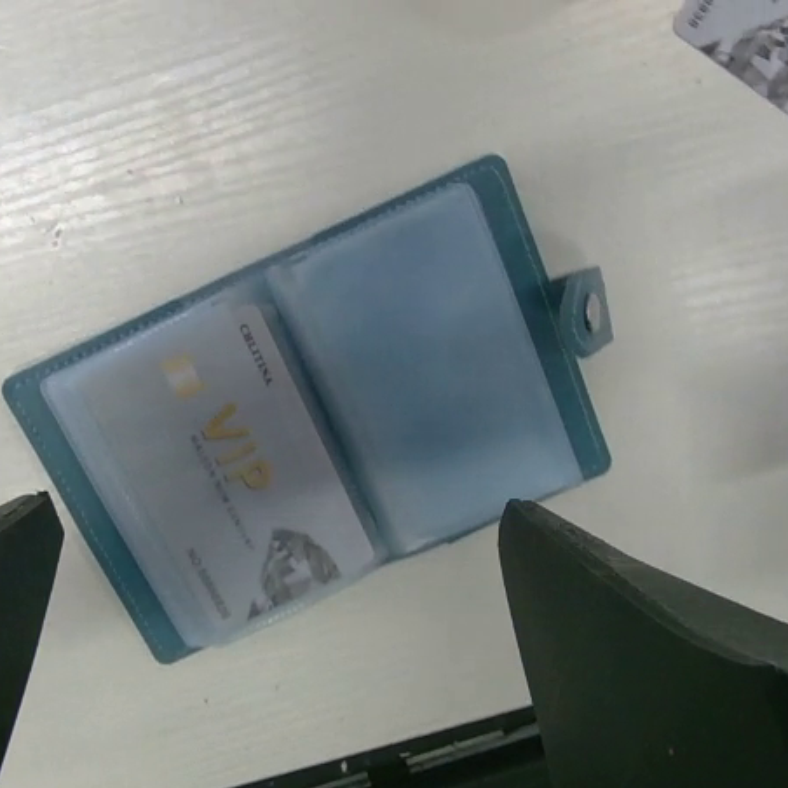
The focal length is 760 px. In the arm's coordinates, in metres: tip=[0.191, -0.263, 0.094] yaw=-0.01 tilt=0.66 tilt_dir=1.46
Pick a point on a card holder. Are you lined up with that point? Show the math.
Card holder: at (307, 422)
Spot straight below the gripper: (273, 428)
Error right in the image: about 0.010 m
Error up in the image: about 0.001 m
Image right, in the arm's axes = (cos(yaw), sin(yaw)) = (cos(-0.01), sin(-0.01)) = (1.000, -0.010)
Image up, in the arm's axes = (-sin(yaw), cos(yaw)) = (0.010, 1.000)
Move = error right * image right + error up * image up = 0.010 * (1.000, -0.010) + 0.001 * (0.010, 1.000) = (0.010, 0.001) m
Goal = tip + move = (0.191, -0.263) + (0.010, 0.001) = (0.201, -0.262) m
Length of the move = sqrt(0.010^2 + 0.001^2) = 0.010 m
Lined up (within 0.02 m)? 0.010 < 0.02, so yes
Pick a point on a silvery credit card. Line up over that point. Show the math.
Silvery credit card: at (230, 483)
Spot straight below the gripper: (273, 428)
Error right in the image: about -0.012 m
Error up in the image: about -0.016 m
Image right, in the arm's axes = (cos(yaw), sin(yaw)) = (cos(-0.01), sin(-0.01)) = (1.000, -0.010)
Image up, in the arm's axes = (-sin(yaw), cos(yaw)) = (0.010, 1.000)
Move = error right * image right + error up * image up = -0.012 * (1.000, -0.010) + (-0.016) * (0.010, 1.000) = (-0.012, -0.016) m
Goal = tip + move = (0.191, -0.263) + (-0.012, -0.016) = (0.179, -0.279) m
Length of the move = sqrt((-0.012)^2 + (-0.016)^2) = 0.02000 m
Lined up already (within 0.02 m)? 0.02000 >= 0.02, so no
